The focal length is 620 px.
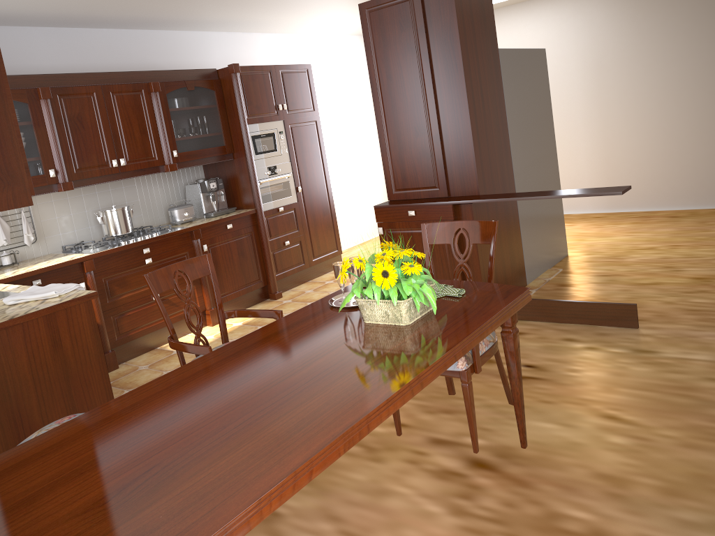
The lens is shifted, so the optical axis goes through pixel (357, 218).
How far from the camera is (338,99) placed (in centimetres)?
718

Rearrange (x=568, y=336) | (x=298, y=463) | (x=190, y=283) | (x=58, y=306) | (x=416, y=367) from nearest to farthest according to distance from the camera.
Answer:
(x=298, y=463) → (x=416, y=367) → (x=190, y=283) → (x=58, y=306) → (x=568, y=336)

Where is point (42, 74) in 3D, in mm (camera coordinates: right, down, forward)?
(-2084, -954, 4080)

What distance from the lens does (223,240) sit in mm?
5052

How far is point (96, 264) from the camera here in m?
4.19

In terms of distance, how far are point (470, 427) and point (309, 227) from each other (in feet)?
12.7

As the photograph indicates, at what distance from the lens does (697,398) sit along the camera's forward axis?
2.67 meters

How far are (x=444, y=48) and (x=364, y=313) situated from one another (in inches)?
99.1

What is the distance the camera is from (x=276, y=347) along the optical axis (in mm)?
1868

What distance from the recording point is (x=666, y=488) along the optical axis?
211 cm

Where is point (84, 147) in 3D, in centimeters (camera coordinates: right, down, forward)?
(-189, -49, 427)

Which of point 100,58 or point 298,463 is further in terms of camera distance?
point 100,58

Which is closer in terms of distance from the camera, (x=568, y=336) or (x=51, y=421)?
(x=51, y=421)

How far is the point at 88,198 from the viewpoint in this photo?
476cm

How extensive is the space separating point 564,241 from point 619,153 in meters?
1.98

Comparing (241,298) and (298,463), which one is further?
(241,298)

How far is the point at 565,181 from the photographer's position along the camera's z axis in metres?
7.12

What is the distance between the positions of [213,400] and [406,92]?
306 centimetres

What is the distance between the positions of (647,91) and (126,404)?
6258mm

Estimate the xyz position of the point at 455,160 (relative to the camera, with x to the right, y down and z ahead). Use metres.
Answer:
(0.66, -0.39, 4.13)

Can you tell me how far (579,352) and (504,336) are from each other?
1.49 meters

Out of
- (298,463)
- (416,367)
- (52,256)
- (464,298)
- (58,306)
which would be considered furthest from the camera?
(52,256)

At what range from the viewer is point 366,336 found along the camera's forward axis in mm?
1839
